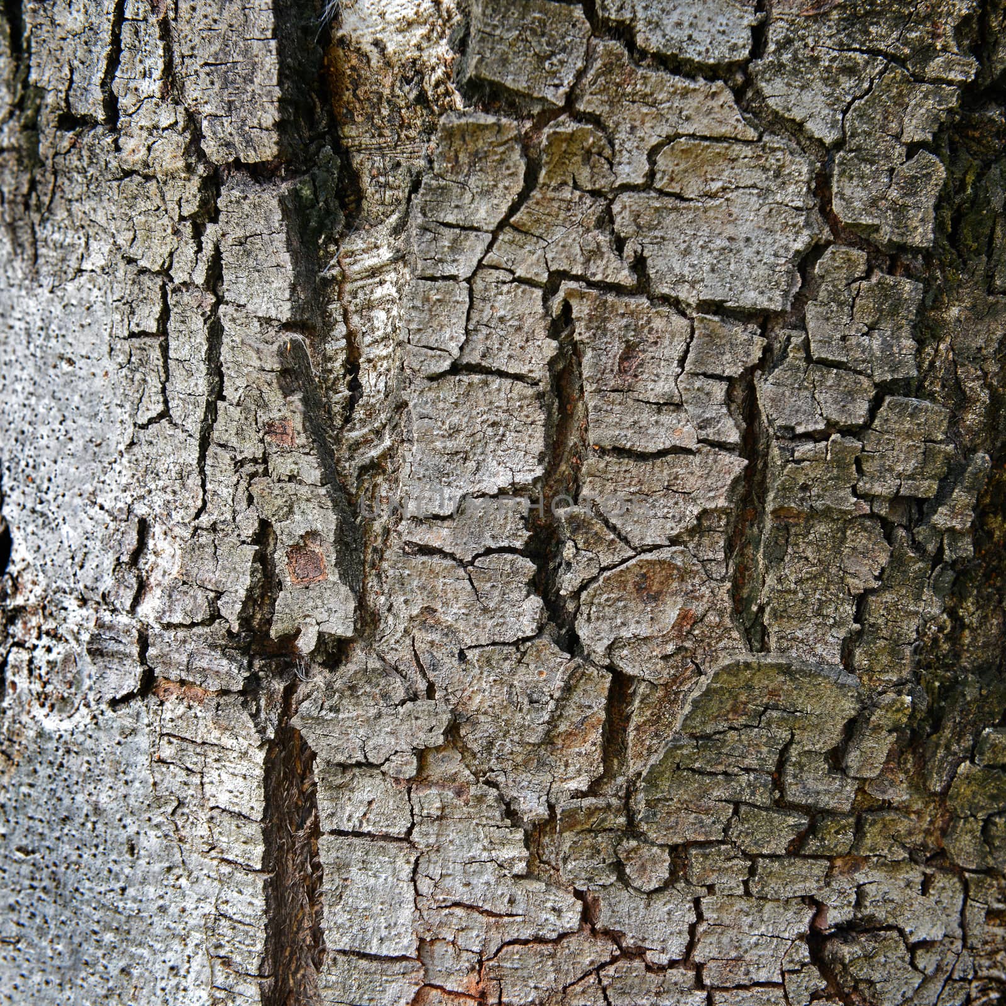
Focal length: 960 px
Operator: Depth reading at the peeling bark fragment @ (749, 749)?
Robot: 10.4 inches
Operator: How long is the peeling bark fragment @ (749, 749) in actual size?
Robot: 2.7 inches
Operator: In the real world, how wide is the dark crevice in bark @ (561, 476)?
Robot: 0.4 inches
Operator: How long is the dark crevice in bark @ (561, 476) in reality?
Robot: 3.6 inches
